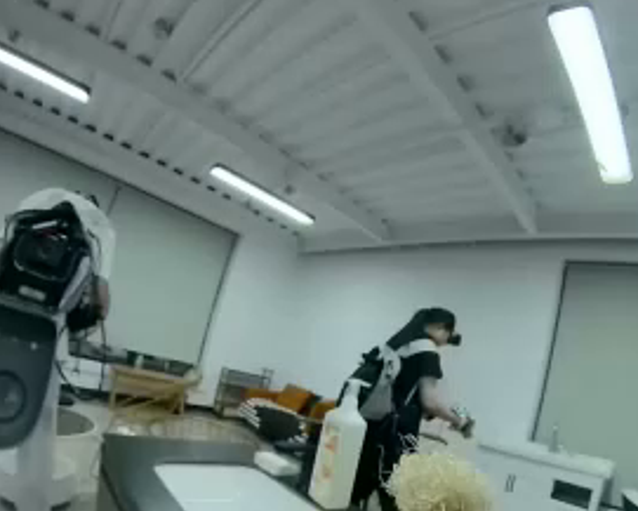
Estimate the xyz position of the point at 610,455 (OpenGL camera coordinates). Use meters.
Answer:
(2.339, -1.573, -1.935)

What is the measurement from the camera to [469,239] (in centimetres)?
371.7

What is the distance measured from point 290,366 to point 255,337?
77.2 cm

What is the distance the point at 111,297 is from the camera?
4.76 m

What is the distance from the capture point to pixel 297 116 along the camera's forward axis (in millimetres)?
3278

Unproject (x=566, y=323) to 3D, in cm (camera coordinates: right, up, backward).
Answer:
(228.3, -54.8, -276.8)

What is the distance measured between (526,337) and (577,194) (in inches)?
56.62

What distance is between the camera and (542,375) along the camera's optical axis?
265.1 cm

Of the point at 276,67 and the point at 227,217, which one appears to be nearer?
the point at 276,67

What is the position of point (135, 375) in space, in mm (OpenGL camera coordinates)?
(-2315, -1326, -4287)

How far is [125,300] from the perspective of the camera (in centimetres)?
486.0

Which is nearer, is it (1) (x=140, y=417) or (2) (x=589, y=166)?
(2) (x=589, y=166)

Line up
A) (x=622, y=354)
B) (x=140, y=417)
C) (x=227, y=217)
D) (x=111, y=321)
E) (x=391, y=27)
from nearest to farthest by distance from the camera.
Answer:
(x=391, y=27) < (x=622, y=354) < (x=140, y=417) < (x=111, y=321) < (x=227, y=217)

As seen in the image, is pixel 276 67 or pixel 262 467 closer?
pixel 262 467

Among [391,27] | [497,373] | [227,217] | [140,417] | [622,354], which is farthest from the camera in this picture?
[227,217]

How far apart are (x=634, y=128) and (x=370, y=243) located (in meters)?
3.48

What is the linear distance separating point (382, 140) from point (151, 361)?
4074 mm

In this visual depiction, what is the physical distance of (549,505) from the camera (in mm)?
1709

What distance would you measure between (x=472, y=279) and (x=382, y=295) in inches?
49.41

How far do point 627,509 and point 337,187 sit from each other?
13.660 ft

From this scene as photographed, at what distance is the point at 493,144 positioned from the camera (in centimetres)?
251.0

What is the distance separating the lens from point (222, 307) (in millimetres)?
5528

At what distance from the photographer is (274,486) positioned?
81.6 cm
